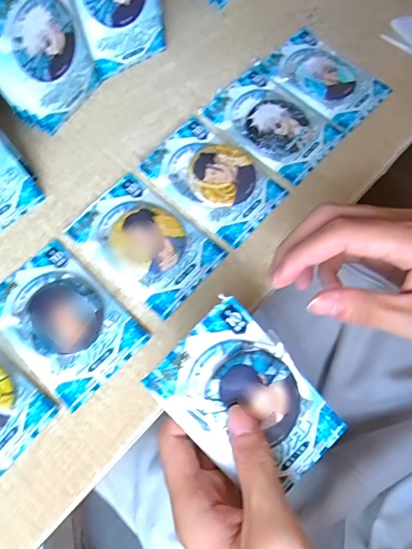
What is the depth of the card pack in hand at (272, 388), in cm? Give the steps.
Endpoints: (186, 336), (315, 464)
Real size ≈ 10.3 cm
Size in the image = √((315 − 186)² + (464 − 336)²) = 182 px
Focal length ≈ 410 px
Depth = focal length × real size / size in the image = 410 × 10.3 / 182 = 23.2 cm
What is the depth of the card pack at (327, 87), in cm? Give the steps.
Endpoints: (280, 47), (370, 113)
Real size ≈ 9.9 cm
Size in the image = √((370 − 280)² + (113 − 47)²) = 112 px
Depth = focal length × real size / size in the image = 410 × 9.9 / 112 = 36.2 cm
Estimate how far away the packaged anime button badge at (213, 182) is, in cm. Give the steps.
Endpoints: (166, 139), (259, 224)
Real size ≈ 10.0 cm
Size in the image = √((259 − 166)² + (224 − 139)²) = 126 px
Depth = focal length × real size / size in the image = 410 × 10.0 / 126 = 32.5 cm
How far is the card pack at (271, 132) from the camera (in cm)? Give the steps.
Endpoints: (217, 91), (316, 166)
Real size ≈ 10.5 cm
Size in the image = √((316 − 217)² + (166 − 91)²) = 124 px
Depth = focal length × real size / size in the image = 410 × 10.5 / 124 = 34.7 cm
